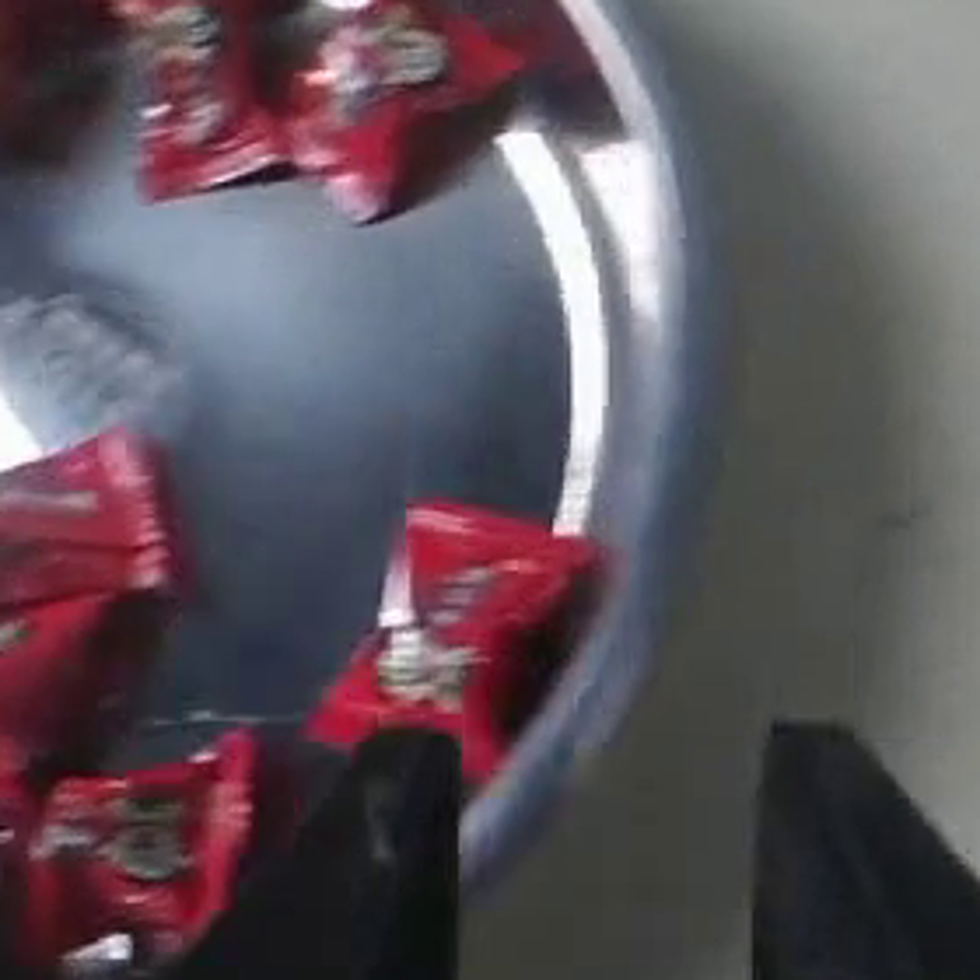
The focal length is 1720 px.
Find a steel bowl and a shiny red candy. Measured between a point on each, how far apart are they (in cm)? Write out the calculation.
Steel bowl: at (502, 348), depth ~ 29.2 cm
Shiny red candy: at (400, 61), depth ~ 29.7 cm
Difference in the image plane ~ 5.3 cm
Depth difference = 29.7 - 29.2 = 0.5 cm
Straight-line distance = sqrt(difference in the image plane**2 + depth difference**2) = sqrt(5.3**2 + 0.5**2) = 5.3 cm
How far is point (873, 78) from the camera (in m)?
0.309
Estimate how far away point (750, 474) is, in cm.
28.4
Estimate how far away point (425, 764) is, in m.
0.107
